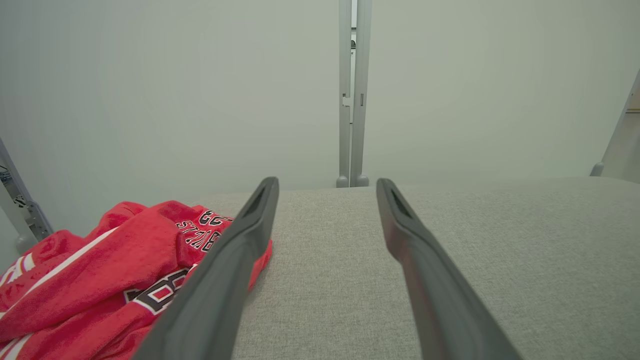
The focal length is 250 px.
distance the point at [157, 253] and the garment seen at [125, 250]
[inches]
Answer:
1.0 inches.
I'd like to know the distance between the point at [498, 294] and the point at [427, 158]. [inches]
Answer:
24.3 inches.
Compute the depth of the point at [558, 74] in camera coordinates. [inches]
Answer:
28.5 inches.
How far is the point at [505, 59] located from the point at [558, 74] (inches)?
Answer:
8.1 inches.
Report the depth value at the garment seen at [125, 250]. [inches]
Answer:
8.1 inches.
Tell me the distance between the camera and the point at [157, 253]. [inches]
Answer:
8.3 inches.
